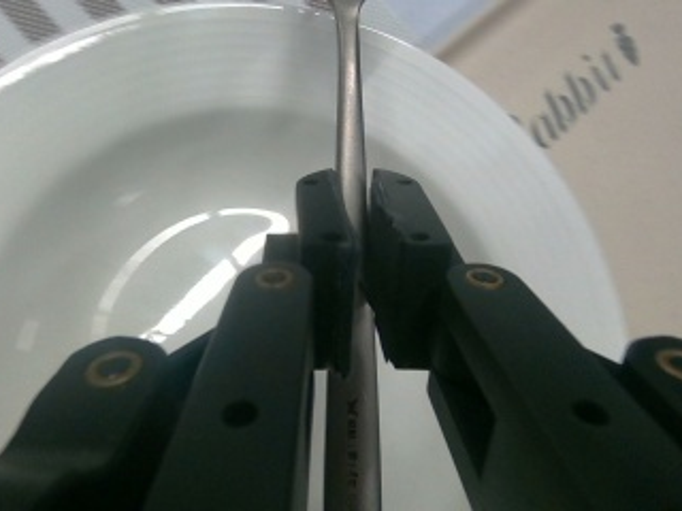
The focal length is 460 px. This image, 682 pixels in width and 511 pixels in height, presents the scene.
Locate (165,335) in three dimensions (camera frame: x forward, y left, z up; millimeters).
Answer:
(144, 56, -25)

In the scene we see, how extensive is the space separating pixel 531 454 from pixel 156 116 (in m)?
0.130

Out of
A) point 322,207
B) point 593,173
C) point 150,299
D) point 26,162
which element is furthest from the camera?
point 593,173

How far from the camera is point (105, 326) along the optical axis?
5.52 inches

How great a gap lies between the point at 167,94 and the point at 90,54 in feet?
0.073

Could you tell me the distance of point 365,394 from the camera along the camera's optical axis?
0.093 meters

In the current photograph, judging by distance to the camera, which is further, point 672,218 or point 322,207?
point 672,218

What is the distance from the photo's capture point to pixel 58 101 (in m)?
0.124

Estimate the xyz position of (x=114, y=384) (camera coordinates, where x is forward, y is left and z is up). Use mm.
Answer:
(59, 30, -17)

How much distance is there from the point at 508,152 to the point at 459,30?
72mm

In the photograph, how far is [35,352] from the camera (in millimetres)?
131

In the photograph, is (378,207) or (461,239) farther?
(461,239)

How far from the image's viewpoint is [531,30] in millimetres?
198

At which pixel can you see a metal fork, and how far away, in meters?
(350, 105), 0.117 meters

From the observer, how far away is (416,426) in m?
0.153

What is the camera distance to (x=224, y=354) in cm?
6.2

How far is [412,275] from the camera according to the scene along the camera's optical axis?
8.3cm

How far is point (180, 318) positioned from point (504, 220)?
0.108 metres

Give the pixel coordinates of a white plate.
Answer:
(84, 213)
